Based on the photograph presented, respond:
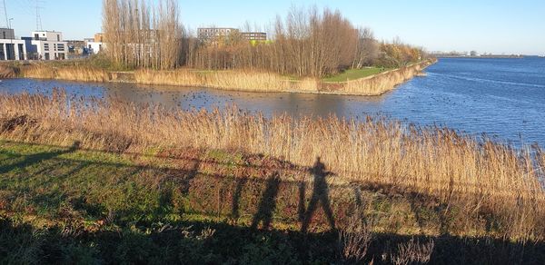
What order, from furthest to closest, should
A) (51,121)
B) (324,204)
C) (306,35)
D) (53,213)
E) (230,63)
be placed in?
(230,63) > (306,35) > (51,121) > (324,204) > (53,213)

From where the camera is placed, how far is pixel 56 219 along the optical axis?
17.3 ft

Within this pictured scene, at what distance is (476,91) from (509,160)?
95.0ft

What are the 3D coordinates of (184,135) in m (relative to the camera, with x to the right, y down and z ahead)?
(-2.21, 0.08, 10.31)

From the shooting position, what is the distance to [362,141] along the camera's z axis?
8.98 meters

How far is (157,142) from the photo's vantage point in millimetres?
9953

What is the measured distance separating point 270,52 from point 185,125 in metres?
26.7

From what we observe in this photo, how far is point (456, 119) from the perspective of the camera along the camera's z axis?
19.3 m

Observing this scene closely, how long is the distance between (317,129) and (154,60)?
3618 centimetres

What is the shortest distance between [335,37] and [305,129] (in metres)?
27.7

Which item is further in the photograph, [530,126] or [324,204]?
[530,126]

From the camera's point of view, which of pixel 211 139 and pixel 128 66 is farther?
pixel 128 66

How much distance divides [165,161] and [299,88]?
74.4 ft

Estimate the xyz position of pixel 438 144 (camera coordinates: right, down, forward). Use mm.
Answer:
(3475, 257, 8594)

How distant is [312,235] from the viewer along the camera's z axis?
593cm

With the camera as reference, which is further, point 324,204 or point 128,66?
point 128,66

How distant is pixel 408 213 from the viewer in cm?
673

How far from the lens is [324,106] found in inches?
928

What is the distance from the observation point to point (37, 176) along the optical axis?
6.96 meters

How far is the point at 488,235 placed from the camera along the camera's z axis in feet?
20.6

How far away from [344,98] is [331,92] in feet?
7.78

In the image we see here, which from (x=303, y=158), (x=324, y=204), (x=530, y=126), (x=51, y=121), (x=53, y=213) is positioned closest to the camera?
(x=53, y=213)

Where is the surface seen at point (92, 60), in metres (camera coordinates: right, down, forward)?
(-19.57, -7.84, 44.50)
